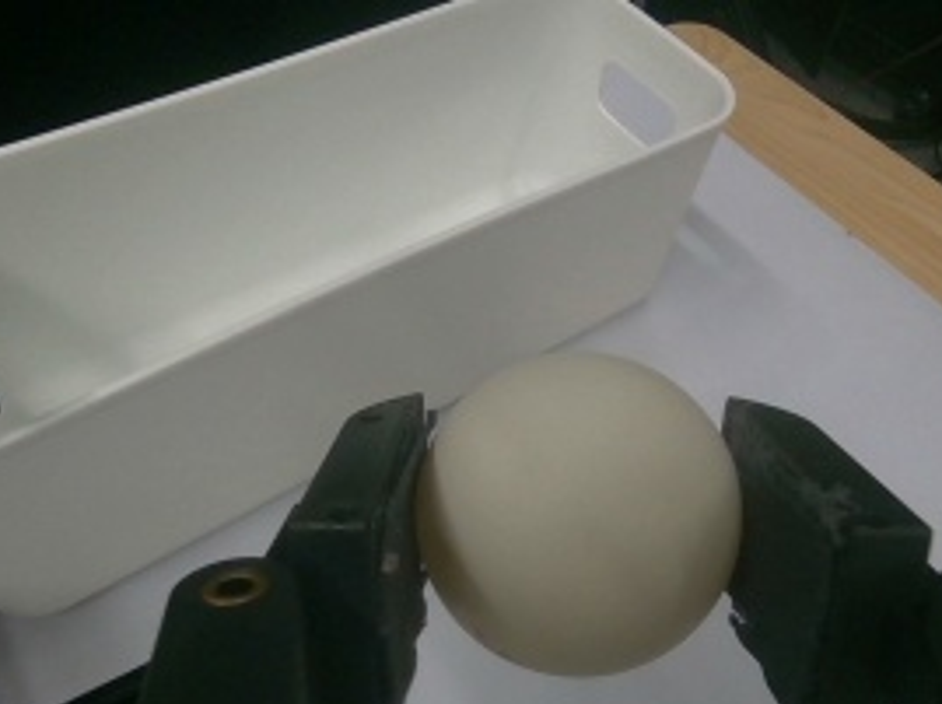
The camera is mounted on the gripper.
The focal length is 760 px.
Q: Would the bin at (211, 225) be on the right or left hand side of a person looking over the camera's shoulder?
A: Left.
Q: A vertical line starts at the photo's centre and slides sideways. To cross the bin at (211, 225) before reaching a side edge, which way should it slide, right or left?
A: Left.
